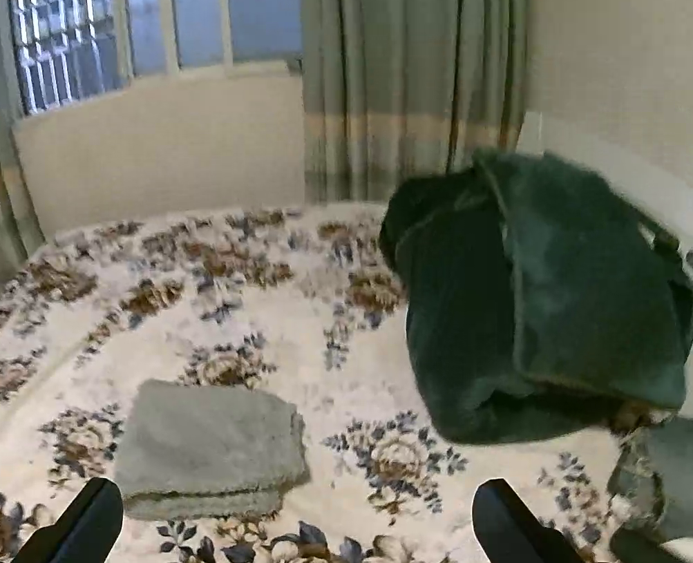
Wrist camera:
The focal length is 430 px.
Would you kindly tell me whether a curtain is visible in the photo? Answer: Yes, there is.
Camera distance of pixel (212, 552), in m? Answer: The depth is 0.516 m.
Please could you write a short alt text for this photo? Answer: A gripper's view of a floral bedspread with a folded grey-green cloth and a dark green fabric bundle on it.
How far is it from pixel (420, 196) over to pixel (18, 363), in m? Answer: Estimated: 1.113 m.
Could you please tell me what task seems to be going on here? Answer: Folding or tidying cloth items
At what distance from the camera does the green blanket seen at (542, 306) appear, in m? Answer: Roughly 0.650 m from the viewpoint.
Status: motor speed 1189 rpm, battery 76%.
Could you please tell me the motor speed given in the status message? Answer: The motor speed is 1189 rpm.
